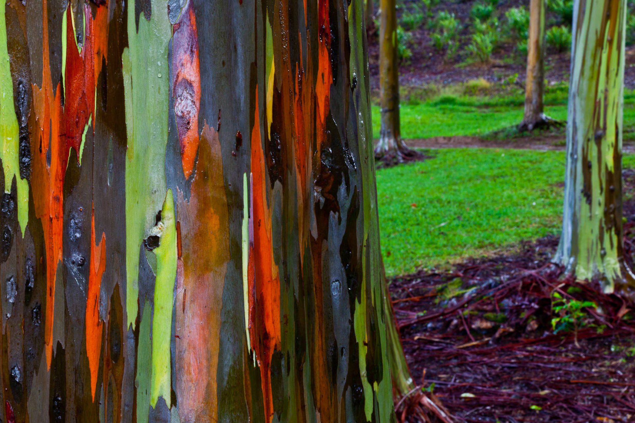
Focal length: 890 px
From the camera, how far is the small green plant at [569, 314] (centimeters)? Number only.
398.9
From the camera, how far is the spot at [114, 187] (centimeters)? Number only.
211.2
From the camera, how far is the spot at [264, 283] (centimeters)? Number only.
214.5
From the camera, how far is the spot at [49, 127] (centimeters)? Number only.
214.6
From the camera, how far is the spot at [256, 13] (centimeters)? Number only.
212.1
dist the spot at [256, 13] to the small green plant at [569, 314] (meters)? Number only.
2.448
